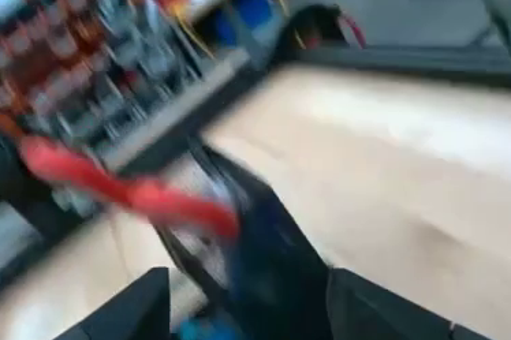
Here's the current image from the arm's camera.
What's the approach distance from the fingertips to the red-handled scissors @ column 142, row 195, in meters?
0.044

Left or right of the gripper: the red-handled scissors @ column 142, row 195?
left

